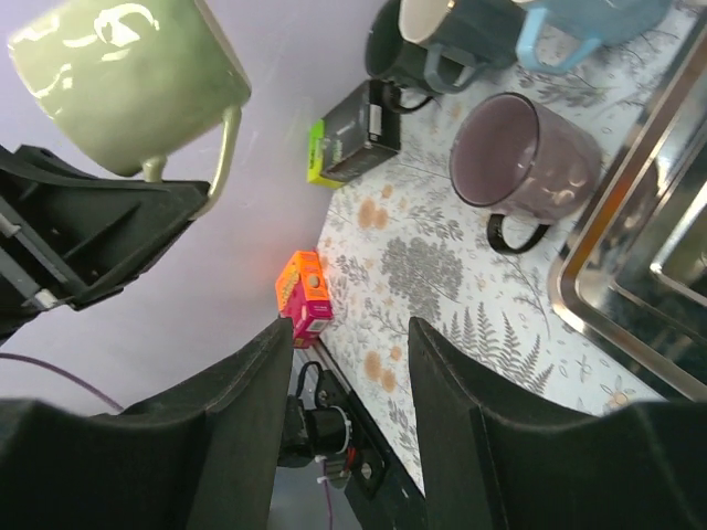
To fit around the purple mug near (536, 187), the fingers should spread 4 inches.
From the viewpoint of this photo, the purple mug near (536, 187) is 12 inches away.
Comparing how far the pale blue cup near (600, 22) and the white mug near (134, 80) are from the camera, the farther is the pale blue cup.
